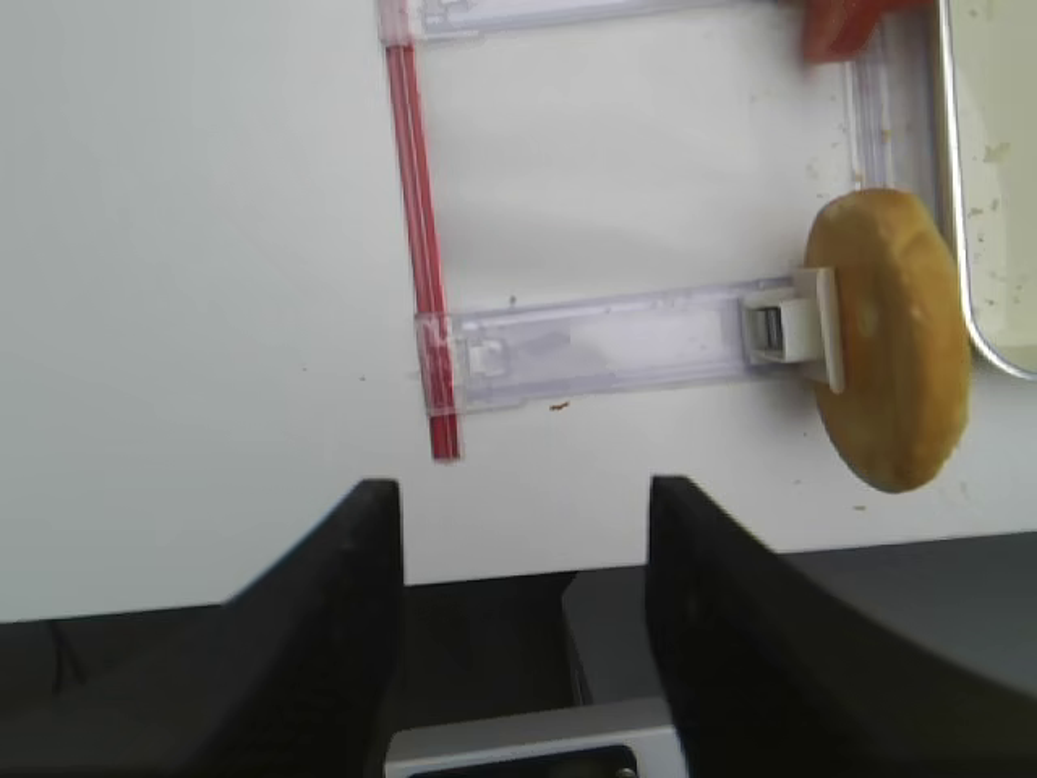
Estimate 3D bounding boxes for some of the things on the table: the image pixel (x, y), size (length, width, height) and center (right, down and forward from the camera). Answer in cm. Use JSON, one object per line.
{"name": "orange oval object", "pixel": [901, 412], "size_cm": [8.4, 1.6, 9.7], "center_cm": [10.5, -1.6, 24.5]}

